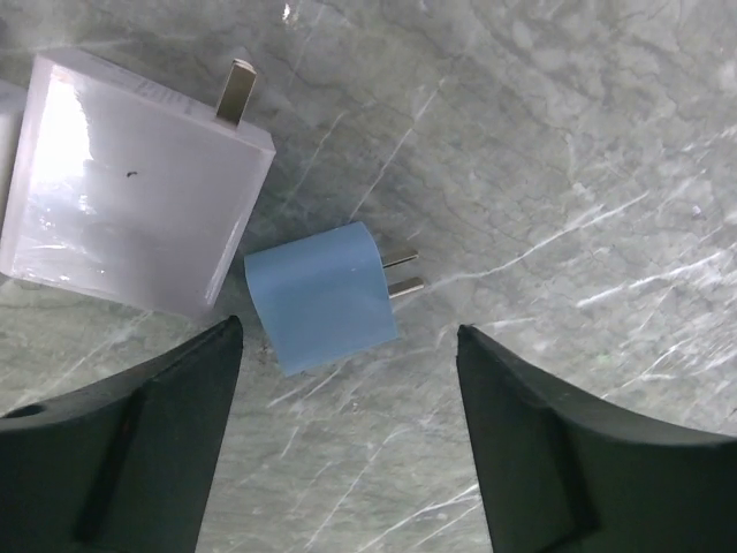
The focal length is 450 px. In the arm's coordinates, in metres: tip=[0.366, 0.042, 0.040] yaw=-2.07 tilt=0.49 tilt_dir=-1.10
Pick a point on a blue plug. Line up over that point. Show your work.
Blue plug: pixel (324, 296)
Spot straight below the gripper: (348, 330)
Offset right in the image ≈ -0.008 m
Offset up in the image ≈ 0.015 m
Image right, in the arm's axes = (cos(yaw), sin(yaw)) = (cos(-2.07), sin(-2.07)) = (-0.479, -0.878)
Image up, in the arm's axes = (-sin(yaw), cos(yaw)) = (0.878, -0.479)
Move = offset right * image right + offset up * image up = -0.008 * (-0.479, -0.878) + 0.015 * (0.878, -0.479) = (0.017, 0.000) m
Target = tip + move = (0.366, 0.042) + (0.017, 0.000) = (0.383, 0.042) m
Distance to move = sqrt(0.017^2 + 0.000^2) = 0.017 m
Lined up before the move (within 0.02 m)? 0.017 < 0.02, so yes
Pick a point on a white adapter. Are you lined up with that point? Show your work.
White adapter: pixel (126, 202)
Spot straight below the gripper: (348, 330)
Offset right in the image ≈ -0.058 m
Offset up in the image ≈ 0.049 m
Image right, in the arm's axes = (cos(yaw), sin(yaw)) = (cos(-2.07), sin(-2.07)) = (-0.479, -0.878)
Image up, in the arm's axes = (-sin(yaw), cos(yaw)) = (0.878, -0.479)
Move = offset right * image right + offset up * image up = -0.058 * (-0.479, -0.878) + 0.049 * (0.878, -0.479) = (0.071, 0.027) m
Target = tip + move = (0.366, 0.042) + (0.071, 0.027) = (0.437, 0.069) m
Distance to move = sqrt(0.071^2 + 0.027^2) = 0.076 m
Lined up (within 0.02 m)? 0.076 >= 0.02, so no
